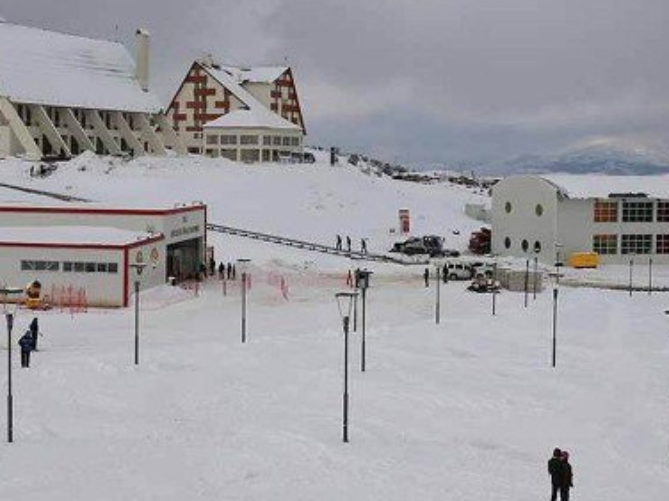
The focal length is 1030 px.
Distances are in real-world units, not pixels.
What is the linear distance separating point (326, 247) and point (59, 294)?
2500 centimetres

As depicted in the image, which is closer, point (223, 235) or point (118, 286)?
point (118, 286)

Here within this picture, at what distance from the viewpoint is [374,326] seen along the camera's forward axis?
44255 millimetres

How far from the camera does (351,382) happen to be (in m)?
32.6

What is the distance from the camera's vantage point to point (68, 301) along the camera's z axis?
157ft

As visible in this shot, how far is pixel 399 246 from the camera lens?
7228 cm

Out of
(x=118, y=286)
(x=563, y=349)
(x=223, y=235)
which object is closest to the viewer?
(x=563, y=349)

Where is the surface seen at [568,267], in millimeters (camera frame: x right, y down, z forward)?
(15854, 1137, 70341)

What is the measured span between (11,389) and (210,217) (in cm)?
5064

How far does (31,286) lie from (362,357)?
59.3ft

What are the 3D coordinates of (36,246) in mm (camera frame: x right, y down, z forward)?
(-13987, -209, 48356)

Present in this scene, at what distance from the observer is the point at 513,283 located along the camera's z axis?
5816 cm

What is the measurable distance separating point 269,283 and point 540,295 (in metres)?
14.6

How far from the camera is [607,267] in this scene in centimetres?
7157

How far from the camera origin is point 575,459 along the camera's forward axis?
2559 centimetres

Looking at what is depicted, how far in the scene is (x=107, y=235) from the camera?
5209 cm

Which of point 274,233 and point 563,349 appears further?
point 274,233

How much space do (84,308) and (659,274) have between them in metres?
38.7

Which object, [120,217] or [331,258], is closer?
[120,217]

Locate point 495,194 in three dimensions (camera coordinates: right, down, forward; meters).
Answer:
(11.57, -4.03, 74.36)

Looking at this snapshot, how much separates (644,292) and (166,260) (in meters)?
26.7

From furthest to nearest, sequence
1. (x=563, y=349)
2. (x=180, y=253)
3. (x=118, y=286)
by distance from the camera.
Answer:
(x=180, y=253) > (x=118, y=286) > (x=563, y=349)

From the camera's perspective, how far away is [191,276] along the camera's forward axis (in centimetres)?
6012
